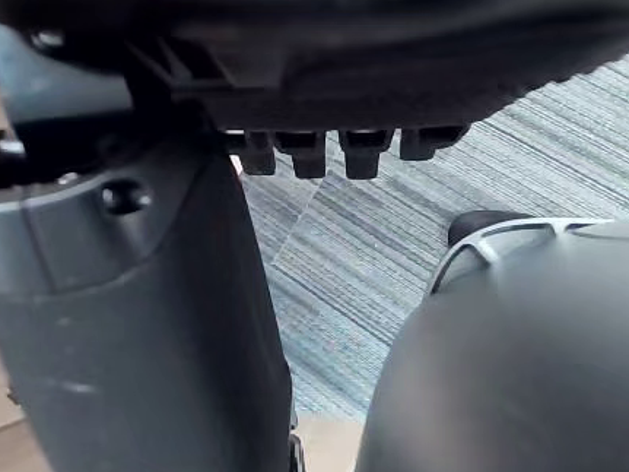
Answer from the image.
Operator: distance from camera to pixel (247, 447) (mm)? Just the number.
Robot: 68
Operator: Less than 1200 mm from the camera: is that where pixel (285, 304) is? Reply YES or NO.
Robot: YES
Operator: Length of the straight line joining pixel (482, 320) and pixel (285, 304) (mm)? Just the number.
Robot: 568
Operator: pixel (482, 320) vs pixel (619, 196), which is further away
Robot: pixel (619, 196)
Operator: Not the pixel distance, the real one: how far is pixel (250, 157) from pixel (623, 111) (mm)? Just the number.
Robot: 593
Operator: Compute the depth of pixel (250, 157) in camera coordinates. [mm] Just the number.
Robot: 105
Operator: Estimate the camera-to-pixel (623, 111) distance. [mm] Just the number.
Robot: 532
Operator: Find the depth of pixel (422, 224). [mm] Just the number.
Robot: 601
